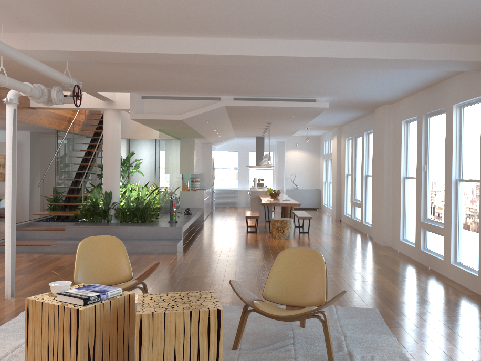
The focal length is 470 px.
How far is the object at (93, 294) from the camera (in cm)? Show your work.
Edge pixels: (62, 301), (117, 287)
Real size ≈ 39.8 cm
Size in the image = √((117 − 62)² + (301 − 287)²) = 57 px
Distance from the camera = focal length × real size ÷ size in the image = 470 × 39.8 ÷ 57 = 328.2 cm
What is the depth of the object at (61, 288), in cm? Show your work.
Edge pixels: (50, 289), (71, 282)
Real size ≈ 16.0 cm
Size in the image = √((71 − 50)² + (289 − 282)²) = 22 px
Distance from the camera = focal length × real size ÷ size in the image = 470 × 16.0 ÷ 22 = 341.8 cm
